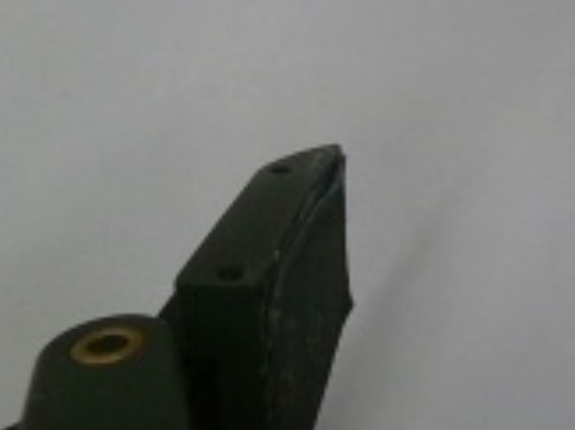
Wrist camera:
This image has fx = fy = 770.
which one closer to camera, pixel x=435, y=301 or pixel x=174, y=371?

pixel x=174, y=371

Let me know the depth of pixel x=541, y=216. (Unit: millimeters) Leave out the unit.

169

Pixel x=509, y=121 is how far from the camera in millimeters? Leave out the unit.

176

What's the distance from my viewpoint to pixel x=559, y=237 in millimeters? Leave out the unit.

167

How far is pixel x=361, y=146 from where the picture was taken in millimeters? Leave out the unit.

172

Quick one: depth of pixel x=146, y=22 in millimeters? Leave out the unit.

179

